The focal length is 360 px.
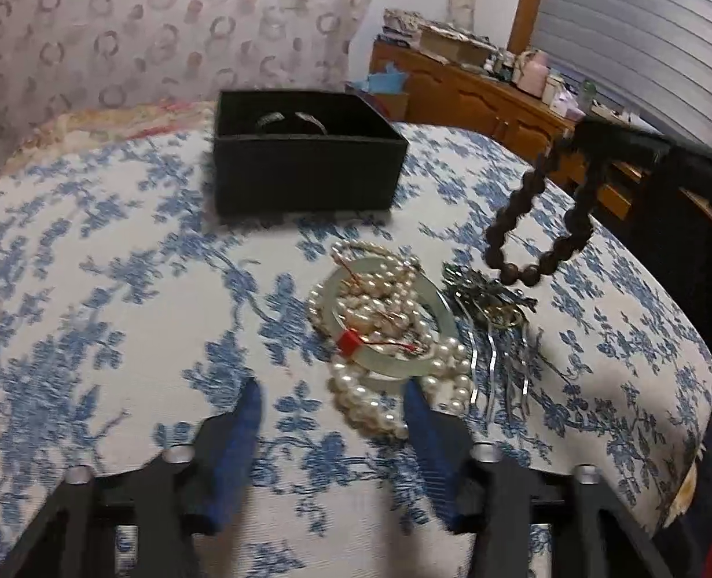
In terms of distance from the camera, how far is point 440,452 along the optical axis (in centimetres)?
8.0

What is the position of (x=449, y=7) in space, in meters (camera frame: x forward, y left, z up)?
(1.647, -0.614, 1.753)

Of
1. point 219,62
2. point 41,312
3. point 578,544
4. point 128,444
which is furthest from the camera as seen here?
point 219,62

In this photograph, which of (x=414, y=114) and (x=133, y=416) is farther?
(x=414, y=114)

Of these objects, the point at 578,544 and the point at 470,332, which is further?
the point at 470,332

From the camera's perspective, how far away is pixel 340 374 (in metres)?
0.15

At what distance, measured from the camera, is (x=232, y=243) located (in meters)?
0.21

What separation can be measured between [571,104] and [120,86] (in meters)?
2.23

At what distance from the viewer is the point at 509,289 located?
0.23 m

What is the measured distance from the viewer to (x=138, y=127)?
96.6 centimetres

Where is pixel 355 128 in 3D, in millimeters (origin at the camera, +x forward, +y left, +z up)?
(311, -1, 151)

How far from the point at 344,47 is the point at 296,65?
0.33 m

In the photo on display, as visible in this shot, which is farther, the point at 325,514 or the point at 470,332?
the point at 470,332

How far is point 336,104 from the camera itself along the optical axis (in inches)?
12.01

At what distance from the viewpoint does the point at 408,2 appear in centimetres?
178.1

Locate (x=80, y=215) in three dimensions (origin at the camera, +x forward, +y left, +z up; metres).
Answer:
(0.202, 0.203, 0.057)

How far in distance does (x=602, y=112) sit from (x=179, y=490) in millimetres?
1938

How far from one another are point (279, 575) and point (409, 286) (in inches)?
5.71

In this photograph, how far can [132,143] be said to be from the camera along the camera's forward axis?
0.29 metres

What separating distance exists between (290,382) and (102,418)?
0.09 m

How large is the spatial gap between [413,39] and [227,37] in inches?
41.81

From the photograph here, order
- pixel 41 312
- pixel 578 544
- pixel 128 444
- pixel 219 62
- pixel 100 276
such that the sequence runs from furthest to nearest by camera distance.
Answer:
pixel 219 62
pixel 100 276
pixel 41 312
pixel 128 444
pixel 578 544

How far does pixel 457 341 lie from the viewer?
0.17 meters
